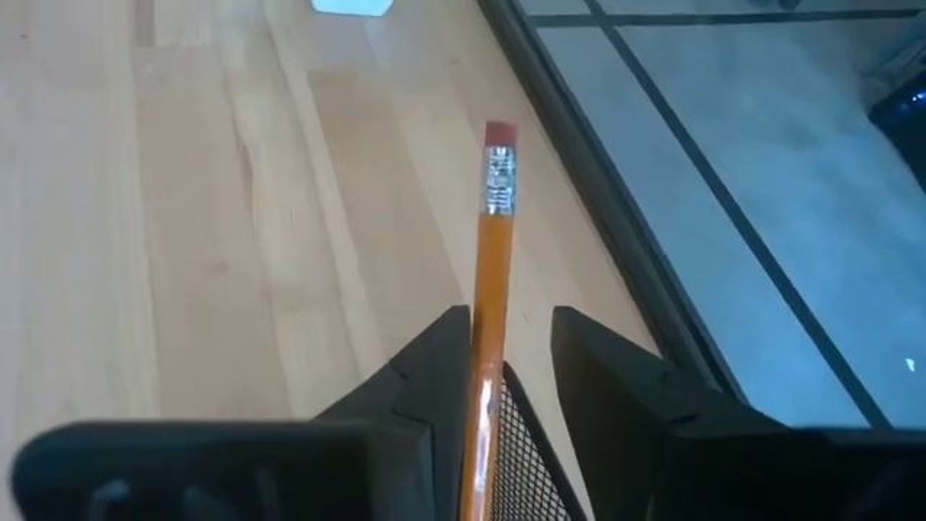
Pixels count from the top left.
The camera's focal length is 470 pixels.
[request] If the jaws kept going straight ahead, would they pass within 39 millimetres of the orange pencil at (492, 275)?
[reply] Yes.
